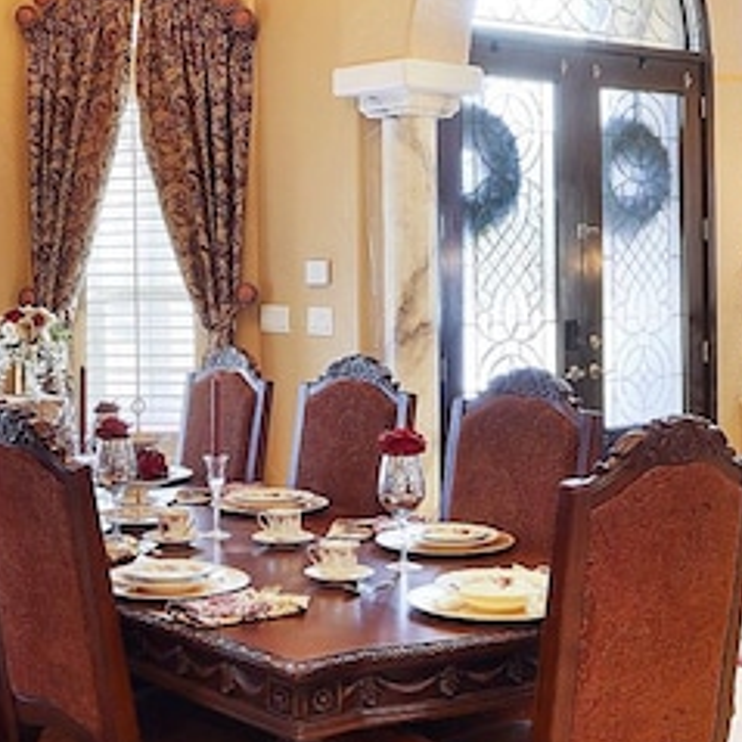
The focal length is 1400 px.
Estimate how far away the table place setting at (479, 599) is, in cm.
269.1
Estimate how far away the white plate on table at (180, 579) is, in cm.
288.4
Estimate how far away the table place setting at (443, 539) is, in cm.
328.8
